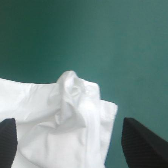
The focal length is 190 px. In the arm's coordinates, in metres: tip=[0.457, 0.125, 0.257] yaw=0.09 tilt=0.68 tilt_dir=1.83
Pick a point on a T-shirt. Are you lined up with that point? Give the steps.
T-shirt: pixel (74, 98)
Spot straight below the gripper: (80, 136)
Offset right in the image ≈ -0.009 m
Offset up in the image ≈ 0.054 m
Image right, in the arm's axes = (cos(yaw), sin(yaw)) = (cos(0.09), sin(0.09)) = (0.996, 0.090)
Image up, in the arm's axes = (-sin(yaw), cos(yaw)) = (-0.090, 0.996)
Move = offset right · image right + offset up · image up = -0.009 · (0.996, 0.090) + 0.054 · (-0.090, 0.996) = (-0.014, 0.053) m
Goal = tip + move = (0.457, 0.125) + (-0.014, 0.053) = (0.443, 0.178) m
Length of the move = √((-0.014)² + 0.053²) = 0.055 m
Lined up (within 0.02 m)? 0.055 ≥ 0.02, so no
